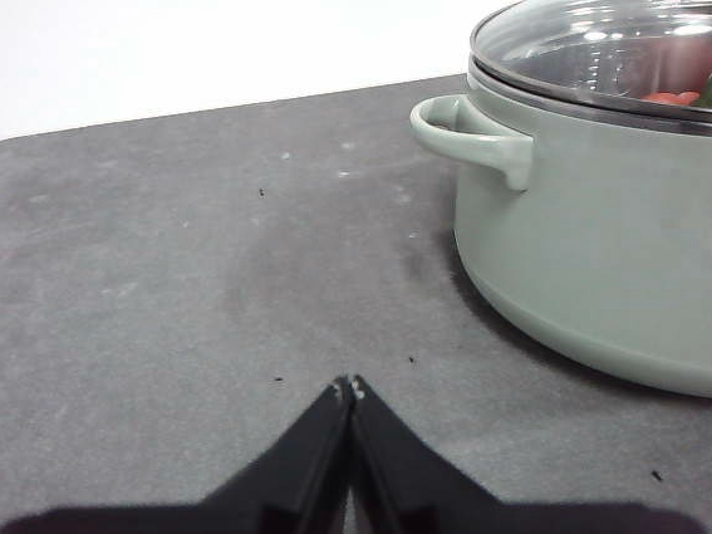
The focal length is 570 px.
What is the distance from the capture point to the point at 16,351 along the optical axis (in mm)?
347

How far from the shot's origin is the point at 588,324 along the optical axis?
0.259 m

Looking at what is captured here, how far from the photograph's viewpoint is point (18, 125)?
69.3 cm

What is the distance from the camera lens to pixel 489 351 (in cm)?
31.2

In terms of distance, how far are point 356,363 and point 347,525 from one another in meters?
0.096

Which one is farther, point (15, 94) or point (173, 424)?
point (15, 94)

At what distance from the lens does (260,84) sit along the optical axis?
73.4 cm

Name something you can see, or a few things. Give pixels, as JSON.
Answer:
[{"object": "pumpkin", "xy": [690, 99]}]

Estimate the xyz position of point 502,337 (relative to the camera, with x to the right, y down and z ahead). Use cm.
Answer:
(8.2, 4.0, 32.0)

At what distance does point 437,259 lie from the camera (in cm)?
39.3

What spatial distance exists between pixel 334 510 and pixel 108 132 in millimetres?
682

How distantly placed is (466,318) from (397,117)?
14.42 inches

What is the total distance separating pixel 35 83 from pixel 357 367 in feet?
1.944

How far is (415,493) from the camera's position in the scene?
0.080m

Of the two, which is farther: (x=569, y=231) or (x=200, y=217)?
(x=200, y=217)

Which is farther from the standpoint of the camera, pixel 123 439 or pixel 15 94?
pixel 15 94

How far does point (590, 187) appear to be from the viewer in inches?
9.09

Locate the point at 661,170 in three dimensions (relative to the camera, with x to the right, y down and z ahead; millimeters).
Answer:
(111, -35, 211)
